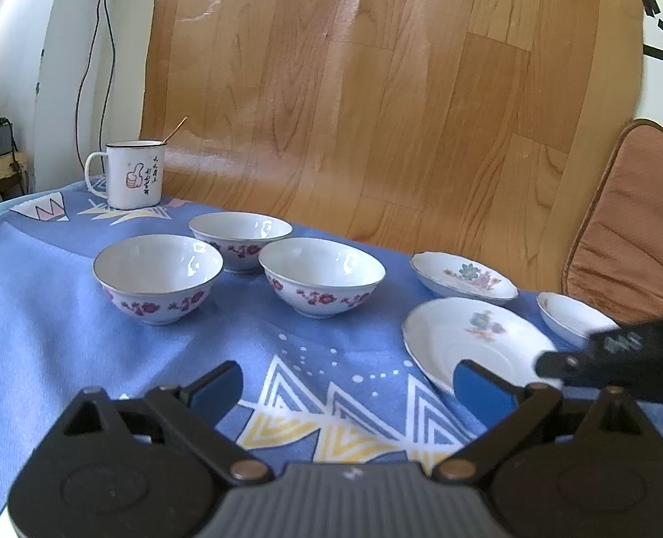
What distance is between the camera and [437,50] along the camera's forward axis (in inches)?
14.81

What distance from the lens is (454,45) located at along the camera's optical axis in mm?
367

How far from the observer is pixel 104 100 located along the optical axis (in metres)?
0.51

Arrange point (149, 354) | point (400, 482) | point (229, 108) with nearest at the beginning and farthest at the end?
1. point (400, 482)
2. point (149, 354)
3. point (229, 108)

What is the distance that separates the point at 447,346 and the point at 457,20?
0.40 meters

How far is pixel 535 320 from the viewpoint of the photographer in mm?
313

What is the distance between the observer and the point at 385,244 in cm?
44.5

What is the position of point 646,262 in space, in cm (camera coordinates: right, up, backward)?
(47.1, 1.7, -37.3)

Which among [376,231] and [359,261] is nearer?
[359,261]

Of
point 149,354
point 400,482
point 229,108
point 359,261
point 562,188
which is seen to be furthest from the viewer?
point 229,108

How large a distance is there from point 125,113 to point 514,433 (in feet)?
2.29

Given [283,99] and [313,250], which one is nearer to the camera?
[313,250]

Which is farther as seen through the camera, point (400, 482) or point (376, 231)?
point (376, 231)

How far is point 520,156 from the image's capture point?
0.40 m

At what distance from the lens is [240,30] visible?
419 mm

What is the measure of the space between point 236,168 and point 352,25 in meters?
0.27

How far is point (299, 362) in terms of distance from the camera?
207mm

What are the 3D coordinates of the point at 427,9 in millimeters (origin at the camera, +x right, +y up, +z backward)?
(118, 341, -355)

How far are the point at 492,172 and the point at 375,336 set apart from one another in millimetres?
311

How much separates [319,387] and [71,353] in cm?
15.4

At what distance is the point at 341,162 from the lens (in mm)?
469

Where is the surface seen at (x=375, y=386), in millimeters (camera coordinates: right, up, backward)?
(25, -68, -196)

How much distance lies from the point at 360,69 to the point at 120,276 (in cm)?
38.2
